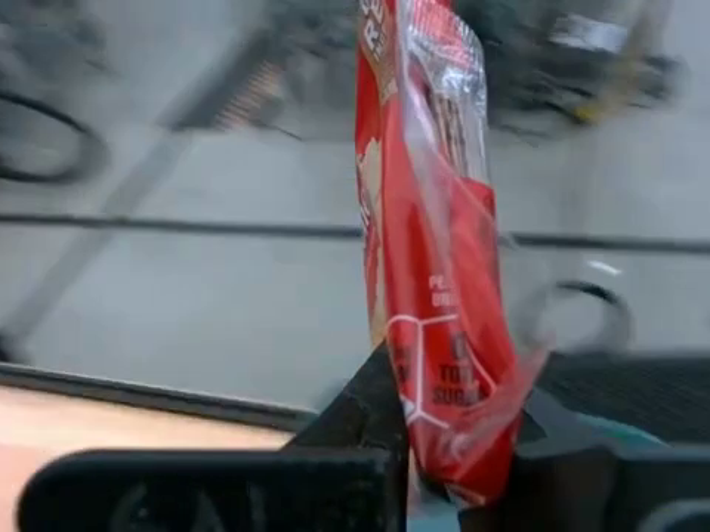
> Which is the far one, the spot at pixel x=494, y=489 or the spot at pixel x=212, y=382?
The spot at pixel x=212, y=382.
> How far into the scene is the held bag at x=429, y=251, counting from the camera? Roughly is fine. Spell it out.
Three inches.
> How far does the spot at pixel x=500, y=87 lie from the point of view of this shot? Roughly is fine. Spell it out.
Eighty-nine inches.
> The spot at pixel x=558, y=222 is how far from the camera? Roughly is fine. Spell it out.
Sixty-seven inches.
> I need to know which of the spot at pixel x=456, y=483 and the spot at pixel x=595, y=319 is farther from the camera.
The spot at pixel x=595, y=319.
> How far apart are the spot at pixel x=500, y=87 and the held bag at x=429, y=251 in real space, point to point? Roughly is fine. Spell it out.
Ninety-seven inches.
